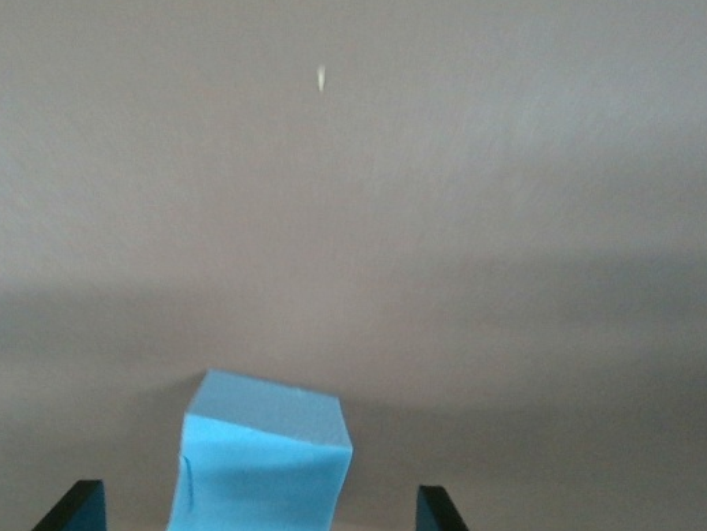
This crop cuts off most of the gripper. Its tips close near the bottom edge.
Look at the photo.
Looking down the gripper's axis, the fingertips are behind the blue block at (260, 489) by 1.2 cm.
